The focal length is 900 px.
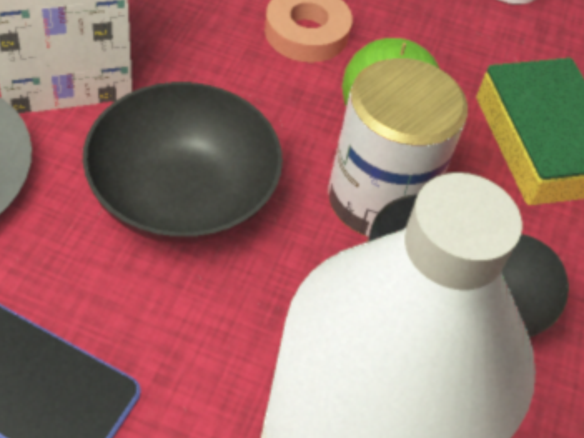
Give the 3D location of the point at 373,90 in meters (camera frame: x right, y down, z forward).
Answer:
(0.051, -0.080, 0.561)

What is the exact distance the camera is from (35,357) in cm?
54.2

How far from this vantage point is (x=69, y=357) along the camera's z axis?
0.545 m

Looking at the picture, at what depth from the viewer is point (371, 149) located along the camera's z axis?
0.559 metres

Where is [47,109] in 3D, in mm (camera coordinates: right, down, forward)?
(-184, -83, 665)

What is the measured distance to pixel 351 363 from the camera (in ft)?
0.943

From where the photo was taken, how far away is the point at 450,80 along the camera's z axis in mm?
574

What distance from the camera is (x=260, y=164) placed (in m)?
0.630

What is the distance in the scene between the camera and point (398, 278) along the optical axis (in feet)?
0.894

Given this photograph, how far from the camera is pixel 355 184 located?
23.36 inches

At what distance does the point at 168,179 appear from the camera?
63.7cm
